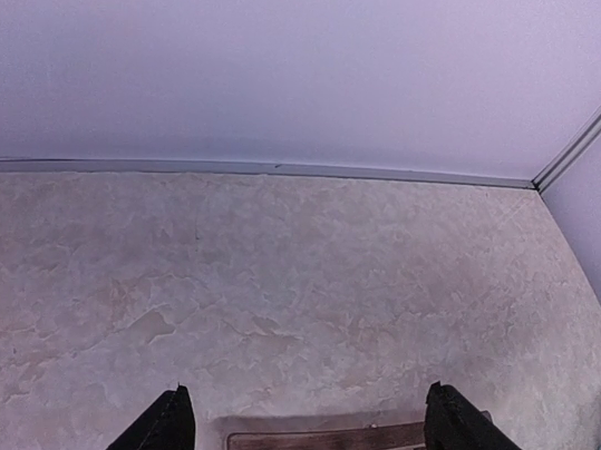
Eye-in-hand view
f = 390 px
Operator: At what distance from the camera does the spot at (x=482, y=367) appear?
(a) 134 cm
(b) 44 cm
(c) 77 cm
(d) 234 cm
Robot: (b) 44 cm
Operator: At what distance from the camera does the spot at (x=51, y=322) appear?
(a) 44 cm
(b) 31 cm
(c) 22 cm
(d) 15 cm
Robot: (b) 31 cm
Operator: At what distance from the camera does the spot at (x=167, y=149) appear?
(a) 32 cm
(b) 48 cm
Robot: (b) 48 cm
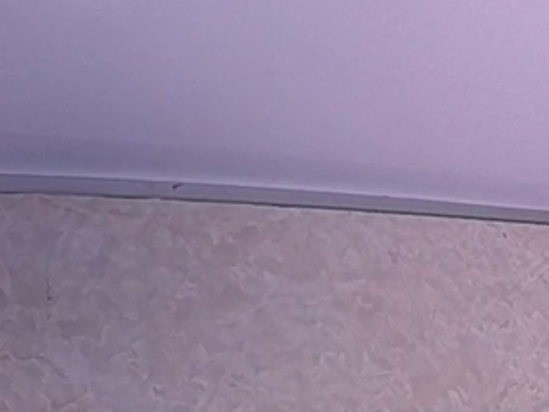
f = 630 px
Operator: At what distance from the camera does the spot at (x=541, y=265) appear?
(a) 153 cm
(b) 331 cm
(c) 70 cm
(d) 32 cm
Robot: (c) 70 cm
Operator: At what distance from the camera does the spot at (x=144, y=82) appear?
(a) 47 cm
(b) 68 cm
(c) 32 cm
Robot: (a) 47 cm
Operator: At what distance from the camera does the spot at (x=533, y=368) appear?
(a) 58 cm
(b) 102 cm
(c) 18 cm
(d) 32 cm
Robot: (a) 58 cm
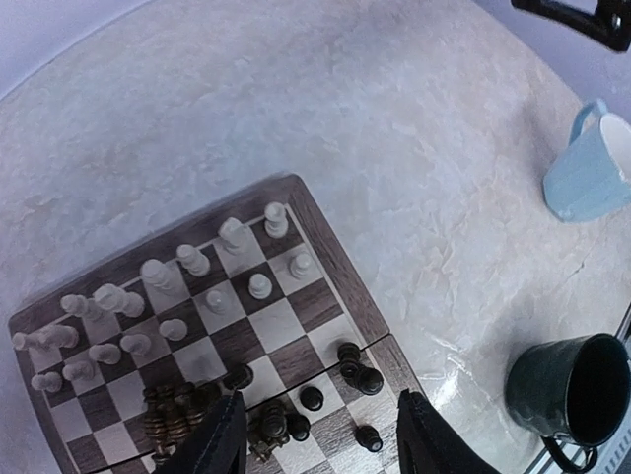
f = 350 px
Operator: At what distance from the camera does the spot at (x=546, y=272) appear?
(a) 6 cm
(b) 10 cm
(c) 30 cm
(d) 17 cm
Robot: (c) 30 cm
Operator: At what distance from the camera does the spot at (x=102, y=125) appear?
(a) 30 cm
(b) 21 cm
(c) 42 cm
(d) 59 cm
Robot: (a) 30 cm
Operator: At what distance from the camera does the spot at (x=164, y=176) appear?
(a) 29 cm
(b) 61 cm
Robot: (a) 29 cm
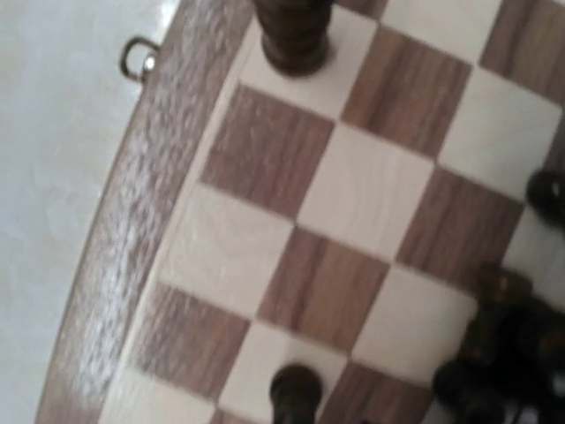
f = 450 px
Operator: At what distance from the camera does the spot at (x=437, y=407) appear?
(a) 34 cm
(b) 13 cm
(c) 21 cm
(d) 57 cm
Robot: (b) 13 cm
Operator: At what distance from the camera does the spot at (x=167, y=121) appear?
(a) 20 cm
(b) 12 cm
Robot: (b) 12 cm
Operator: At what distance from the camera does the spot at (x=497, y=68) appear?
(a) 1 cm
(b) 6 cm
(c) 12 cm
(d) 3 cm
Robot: (c) 12 cm
